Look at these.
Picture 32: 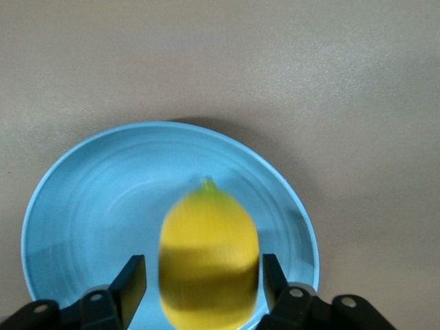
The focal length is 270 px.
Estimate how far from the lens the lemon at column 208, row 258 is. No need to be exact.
0.14 m

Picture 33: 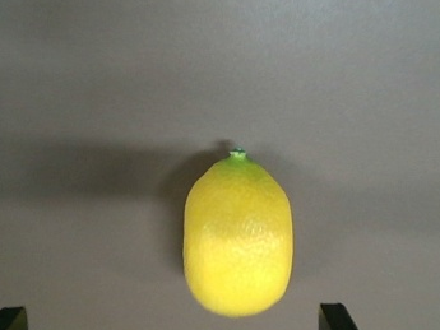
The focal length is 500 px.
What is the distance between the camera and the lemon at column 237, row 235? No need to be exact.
0.24 m

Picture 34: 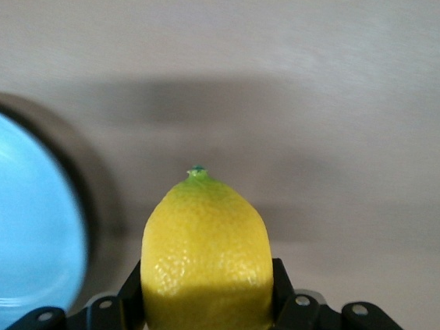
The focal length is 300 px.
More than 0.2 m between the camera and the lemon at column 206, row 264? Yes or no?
no

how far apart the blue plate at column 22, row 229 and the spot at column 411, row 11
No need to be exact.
0.31 m

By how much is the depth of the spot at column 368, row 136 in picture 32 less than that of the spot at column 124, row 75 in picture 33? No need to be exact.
0.09 m

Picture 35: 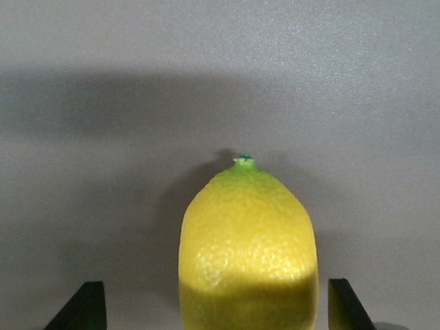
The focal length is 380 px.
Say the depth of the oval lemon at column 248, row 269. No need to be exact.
0.13 m

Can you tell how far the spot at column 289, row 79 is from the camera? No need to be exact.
0.18 m

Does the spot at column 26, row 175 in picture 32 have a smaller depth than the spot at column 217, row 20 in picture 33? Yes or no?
yes

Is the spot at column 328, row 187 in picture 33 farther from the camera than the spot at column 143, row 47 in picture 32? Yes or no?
yes

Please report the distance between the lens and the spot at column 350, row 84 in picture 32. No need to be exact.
0.17 m

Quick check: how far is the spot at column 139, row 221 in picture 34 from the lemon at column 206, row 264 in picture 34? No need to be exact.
0.13 m

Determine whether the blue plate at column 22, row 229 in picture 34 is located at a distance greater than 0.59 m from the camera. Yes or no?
no

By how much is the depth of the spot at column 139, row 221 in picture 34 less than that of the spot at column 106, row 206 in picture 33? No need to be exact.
0.06 m

